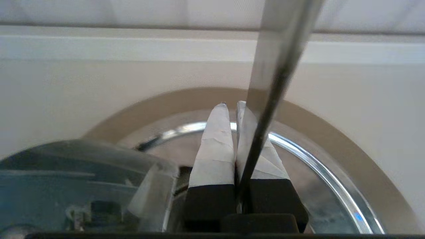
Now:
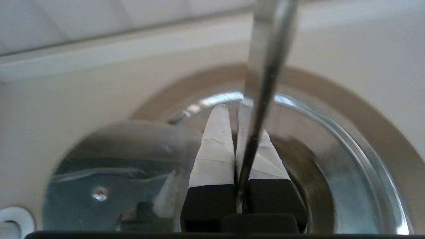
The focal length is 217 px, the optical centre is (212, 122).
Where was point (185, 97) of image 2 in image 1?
[163, 118]
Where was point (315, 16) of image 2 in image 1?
[320, 53]
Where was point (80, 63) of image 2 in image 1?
[40, 52]
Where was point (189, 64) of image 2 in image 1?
[175, 79]
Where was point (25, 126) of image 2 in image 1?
out of view
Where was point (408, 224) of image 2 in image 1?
out of view
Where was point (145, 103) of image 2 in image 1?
[112, 117]
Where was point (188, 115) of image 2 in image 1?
[164, 139]
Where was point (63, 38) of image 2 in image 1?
[22, 18]
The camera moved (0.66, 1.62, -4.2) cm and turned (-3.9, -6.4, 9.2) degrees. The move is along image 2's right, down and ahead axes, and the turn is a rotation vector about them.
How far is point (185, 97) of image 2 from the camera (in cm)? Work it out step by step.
Match in image 1: (163, 118)
Lens distortion: small
With the camera's turn undone = (163, 118) rotated by (3.9, 6.4, -9.2) degrees = (187, 109)
Shift in y = 109 - 97 = 12 px
Pixels from centre = 109 - 122 = -13 px
Depth = (focal length * move down - pixels from centre * move ahead) / shift = (217 * 1.62 - (-13) * (-4.2)) / 12 = (351.54 - 54.6) / 12 = 296.94 / 12 = 24.7 cm
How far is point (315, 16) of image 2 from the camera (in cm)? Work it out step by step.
Match in image 1: (320, 53)
Lens distortion: small
With the camera's turn undone = (320, 53) rotated by (3.9, 6.4, -9.2) degrees = (340, 11)
Shift in x = 340 - 315 = 25 px
Pixels from centre = 340 - 212 = 128 px
Depth = (focal length * move right - pixels from centre * move ahead) / shift = (217 * 0.66 - 128 * (-4.2)) / 25 = (143.22 - (-537.6)) / 25 = 680.82 / 25 = 27.2 cm
